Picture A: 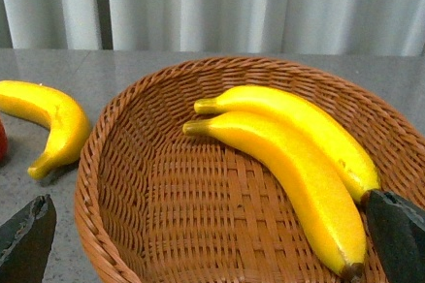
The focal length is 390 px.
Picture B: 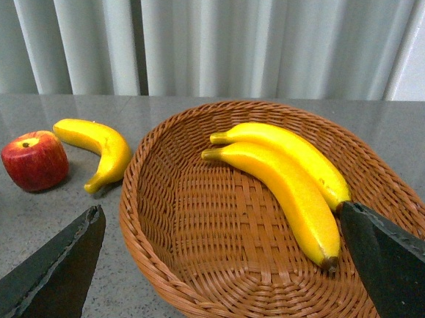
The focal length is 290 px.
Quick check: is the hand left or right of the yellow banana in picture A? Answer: left
